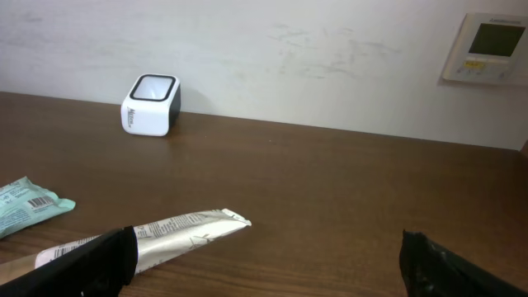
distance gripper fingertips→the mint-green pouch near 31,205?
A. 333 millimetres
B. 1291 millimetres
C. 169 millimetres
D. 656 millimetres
A
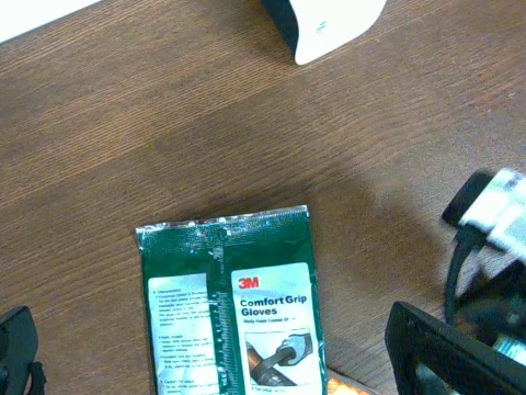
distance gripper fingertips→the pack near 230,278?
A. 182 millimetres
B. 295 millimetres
A
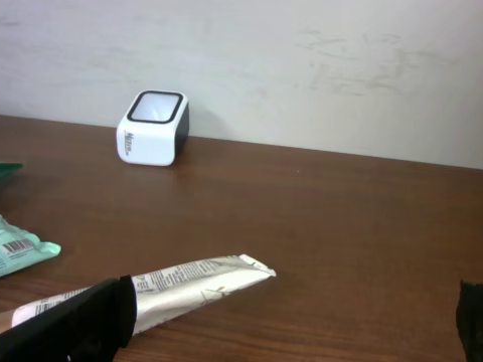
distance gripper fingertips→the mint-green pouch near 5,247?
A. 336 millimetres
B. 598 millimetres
A
